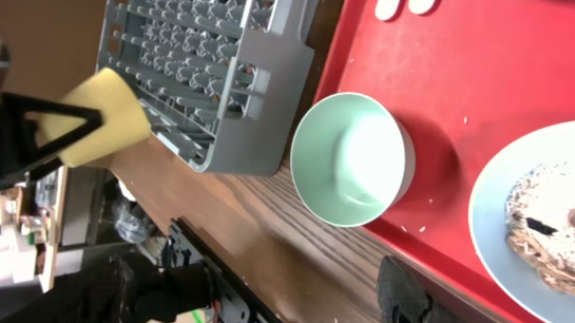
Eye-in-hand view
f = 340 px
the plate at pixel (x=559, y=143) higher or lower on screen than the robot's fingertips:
higher
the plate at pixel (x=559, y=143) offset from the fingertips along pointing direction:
115 millimetres
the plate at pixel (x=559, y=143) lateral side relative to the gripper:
right
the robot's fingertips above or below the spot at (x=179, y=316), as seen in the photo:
above
